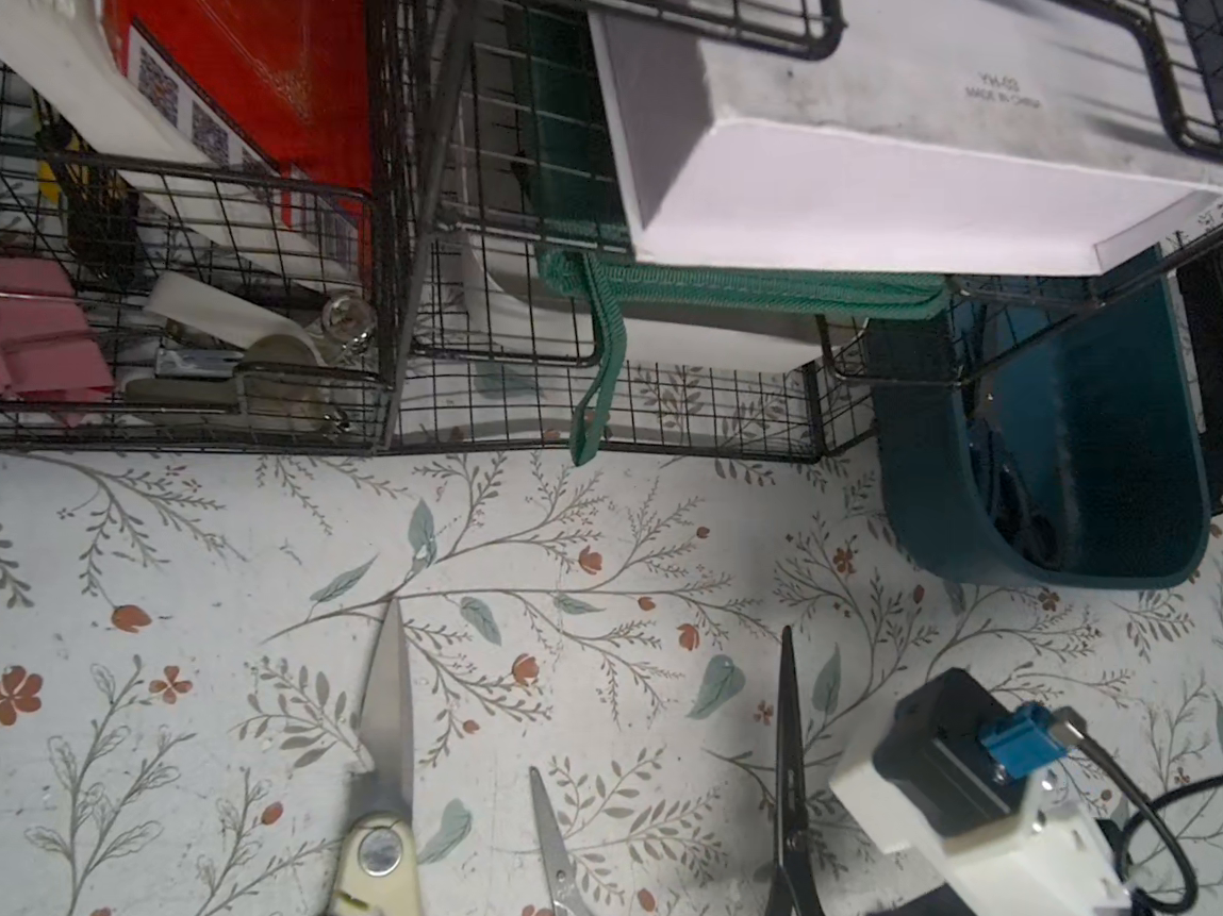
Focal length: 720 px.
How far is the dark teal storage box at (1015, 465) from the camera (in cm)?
39.4
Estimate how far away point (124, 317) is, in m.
0.269
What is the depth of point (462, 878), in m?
0.274
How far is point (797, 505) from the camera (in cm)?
36.1
